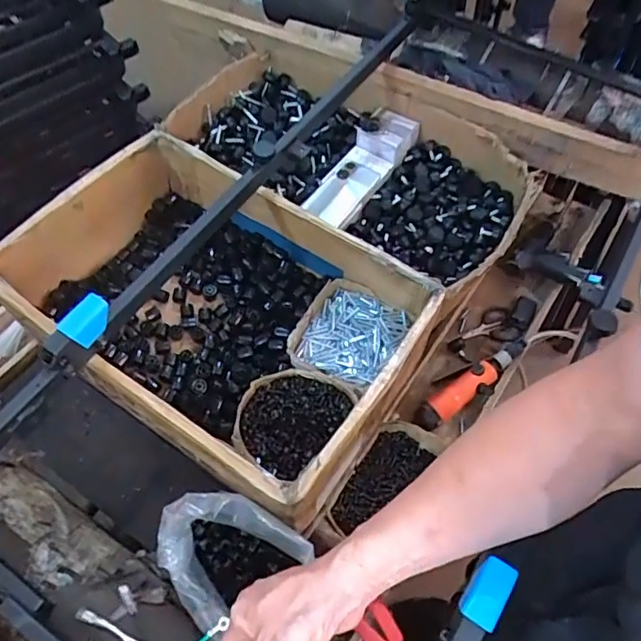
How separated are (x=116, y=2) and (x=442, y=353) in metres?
1.315

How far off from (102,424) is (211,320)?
0.732ft

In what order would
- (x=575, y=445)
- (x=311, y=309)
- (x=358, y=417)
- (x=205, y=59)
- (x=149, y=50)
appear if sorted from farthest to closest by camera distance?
(x=149, y=50) > (x=205, y=59) > (x=311, y=309) > (x=358, y=417) > (x=575, y=445)

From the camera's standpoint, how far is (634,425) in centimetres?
35.7

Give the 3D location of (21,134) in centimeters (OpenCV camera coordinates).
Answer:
(-93.6, -58.2, 171.6)

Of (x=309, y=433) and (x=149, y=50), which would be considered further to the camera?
(x=149, y=50)

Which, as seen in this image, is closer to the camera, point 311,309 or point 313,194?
point 311,309

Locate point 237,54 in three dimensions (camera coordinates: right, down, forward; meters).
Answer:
(-0.174, -0.562, 1.150)

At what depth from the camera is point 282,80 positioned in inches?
44.82

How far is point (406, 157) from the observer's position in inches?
40.30

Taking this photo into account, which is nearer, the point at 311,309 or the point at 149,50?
the point at 311,309

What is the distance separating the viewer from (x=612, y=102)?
890mm

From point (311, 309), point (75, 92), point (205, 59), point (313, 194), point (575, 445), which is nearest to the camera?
point (575, 445)

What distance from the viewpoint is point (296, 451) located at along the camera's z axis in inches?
27.80

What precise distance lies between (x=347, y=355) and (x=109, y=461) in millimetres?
371

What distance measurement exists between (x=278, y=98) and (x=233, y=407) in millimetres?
680

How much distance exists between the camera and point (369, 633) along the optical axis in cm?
64.6

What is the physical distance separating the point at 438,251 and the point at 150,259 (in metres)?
0.489

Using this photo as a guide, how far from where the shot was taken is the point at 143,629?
504 millimetres

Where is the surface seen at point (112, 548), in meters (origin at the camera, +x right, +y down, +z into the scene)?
(-0.216, 0.237, 0.566)

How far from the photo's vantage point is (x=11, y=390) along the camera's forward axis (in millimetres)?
843

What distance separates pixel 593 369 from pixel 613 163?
0.638 meters

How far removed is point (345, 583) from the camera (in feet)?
1.407
